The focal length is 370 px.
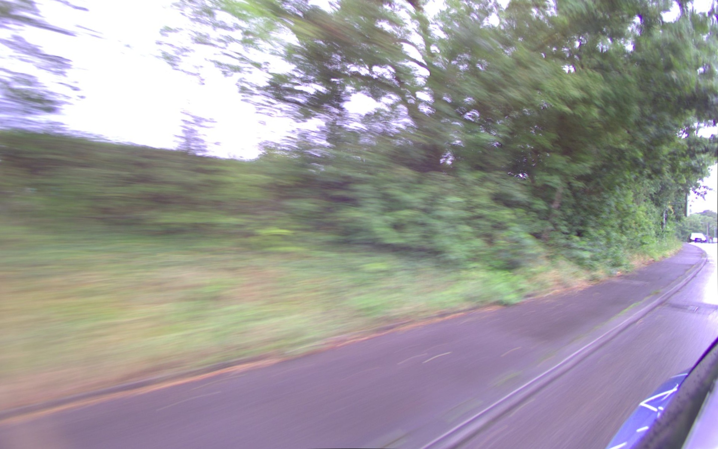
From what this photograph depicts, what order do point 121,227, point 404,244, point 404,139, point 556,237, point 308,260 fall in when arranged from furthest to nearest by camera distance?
point 556,237
point 404,139
point 404,244
point 308,260
point 121,227

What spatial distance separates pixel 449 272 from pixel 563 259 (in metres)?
4.06

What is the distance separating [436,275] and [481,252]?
66.3 inches

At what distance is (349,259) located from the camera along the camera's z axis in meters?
5.61

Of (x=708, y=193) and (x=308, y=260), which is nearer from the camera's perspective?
(x=308, y=260)

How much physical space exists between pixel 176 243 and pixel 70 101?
1.93 m

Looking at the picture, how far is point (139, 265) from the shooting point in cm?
404

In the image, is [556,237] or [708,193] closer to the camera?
[556,237]

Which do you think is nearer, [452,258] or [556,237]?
[452,258]

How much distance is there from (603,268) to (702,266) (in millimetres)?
6641

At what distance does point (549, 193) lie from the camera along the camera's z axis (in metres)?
10.5

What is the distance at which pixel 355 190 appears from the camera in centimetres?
584

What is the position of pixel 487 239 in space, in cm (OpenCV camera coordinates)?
(315, 44, 875)

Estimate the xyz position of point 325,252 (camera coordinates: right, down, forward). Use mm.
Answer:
(-438, 469, 5577)

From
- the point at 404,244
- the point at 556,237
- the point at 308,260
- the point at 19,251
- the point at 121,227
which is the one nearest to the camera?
the point at 19,251

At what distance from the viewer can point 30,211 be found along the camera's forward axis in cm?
425

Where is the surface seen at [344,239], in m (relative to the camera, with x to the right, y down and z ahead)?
(-0.15, 0.30, 6.06)

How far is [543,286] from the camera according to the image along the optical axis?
23.8ft

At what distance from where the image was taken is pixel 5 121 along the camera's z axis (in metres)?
4.12

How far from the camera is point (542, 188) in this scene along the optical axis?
448 inches

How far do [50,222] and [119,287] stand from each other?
3.78ft

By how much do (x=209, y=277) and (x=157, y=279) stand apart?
1.72 feet

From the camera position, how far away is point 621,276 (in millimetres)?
10009
